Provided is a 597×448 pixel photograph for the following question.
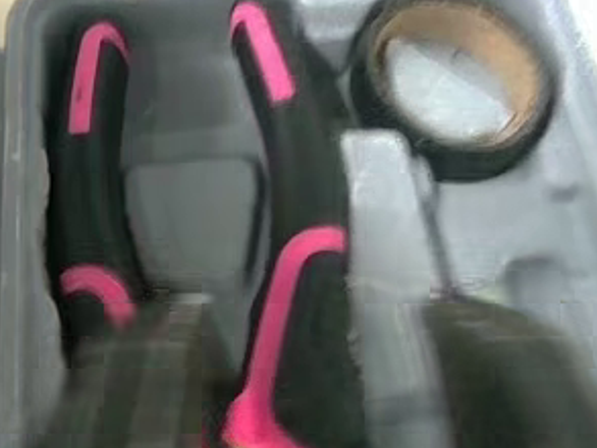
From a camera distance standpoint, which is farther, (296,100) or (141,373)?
(296,100)

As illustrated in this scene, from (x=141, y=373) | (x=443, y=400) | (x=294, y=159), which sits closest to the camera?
(x=141, y=373)

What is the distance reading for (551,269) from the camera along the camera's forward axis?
141 millimetres

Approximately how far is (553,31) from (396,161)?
0.050 m

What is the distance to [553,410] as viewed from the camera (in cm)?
7.0

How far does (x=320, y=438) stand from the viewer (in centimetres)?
9.6

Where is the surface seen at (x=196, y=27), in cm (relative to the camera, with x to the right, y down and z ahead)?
(-1.9, -3.6, 14.8)

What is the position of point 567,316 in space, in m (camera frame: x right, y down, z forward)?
(0.045, 0.016, 0.137)

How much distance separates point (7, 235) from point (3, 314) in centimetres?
1.3

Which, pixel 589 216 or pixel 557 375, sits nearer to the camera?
pixel 557 375

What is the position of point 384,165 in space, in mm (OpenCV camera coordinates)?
(13, -9, 123)

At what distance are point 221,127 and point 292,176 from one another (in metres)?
0.036

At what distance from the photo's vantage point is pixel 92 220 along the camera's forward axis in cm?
12.0

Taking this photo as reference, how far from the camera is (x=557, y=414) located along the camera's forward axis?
0.069 metres

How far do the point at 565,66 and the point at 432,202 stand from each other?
3.6cm

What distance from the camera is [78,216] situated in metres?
0.119

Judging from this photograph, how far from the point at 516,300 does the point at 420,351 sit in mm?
41

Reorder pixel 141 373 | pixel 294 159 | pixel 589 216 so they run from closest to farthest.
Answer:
pixel 141 373
pixel 294 159
pixel 589 216

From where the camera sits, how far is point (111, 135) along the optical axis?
5.03 inches

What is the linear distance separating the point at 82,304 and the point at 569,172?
0.292ft

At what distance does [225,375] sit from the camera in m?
0.103

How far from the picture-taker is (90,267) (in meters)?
0.116

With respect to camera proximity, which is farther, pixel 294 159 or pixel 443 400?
pixel 294 159
